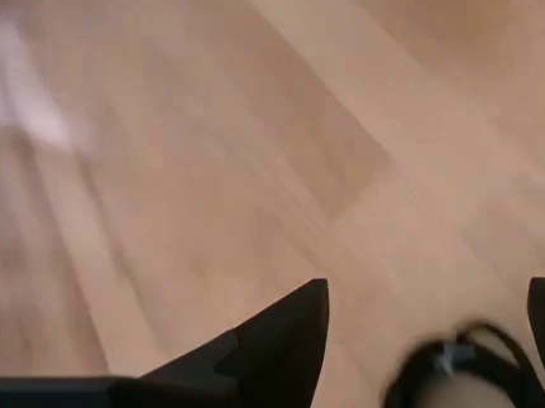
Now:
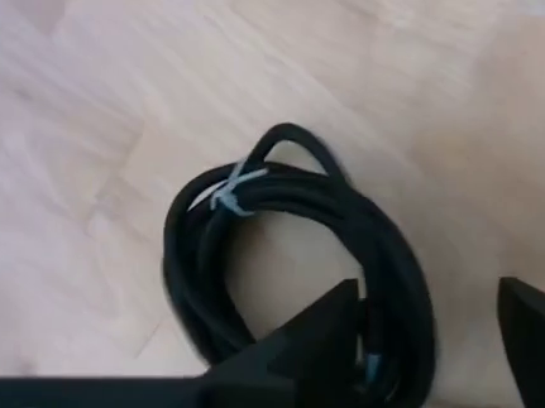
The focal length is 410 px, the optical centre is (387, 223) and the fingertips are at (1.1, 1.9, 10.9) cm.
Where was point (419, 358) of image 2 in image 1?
out of view
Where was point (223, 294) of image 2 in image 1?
out of view
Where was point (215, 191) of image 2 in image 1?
[440, 360]
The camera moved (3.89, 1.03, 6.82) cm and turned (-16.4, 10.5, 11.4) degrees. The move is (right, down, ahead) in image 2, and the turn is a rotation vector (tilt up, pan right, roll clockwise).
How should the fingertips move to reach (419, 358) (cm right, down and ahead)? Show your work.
Match in image 1: out of view, so can't triangulate
Depth by eye ≈ 10.1 cm
Right of the camera = (x - centre x) · depth / focal length = (419 - 387) · 10.1 / 410 = 0.8 cm
Down from the camera = (y - centre y) · depth / focal length = (358 - 223) · 10.1 / 410 = 3.3 cm
Offset = (right, down, depth) - fingertips = (0.8, 3.3, 10.1) - (1.1, 1.9, 10.9) = (-0.3, 1.4, -0.8) cm
Between the fingers? maybe
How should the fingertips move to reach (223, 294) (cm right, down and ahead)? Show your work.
Match in image 1: out of view, so can't triangulate
Depth by eye ≈ 12.1 cm
Right of the camera = (x - centre x) · depth / focal length = (223 - 387) · 12.1 / 410 = -4.8 cm
Down from the camera = (y - centre y) · depth / focal length = (294 - 223) · 12.1 / 410 = 2.1 cm
Offset = (right, down, depth) - fingertips = (-4.8, 2.1, 12.1) - (1.1, 1.9, 10.9) = (-5.9, 0.2, 1.2) cm
Between the fingers? no
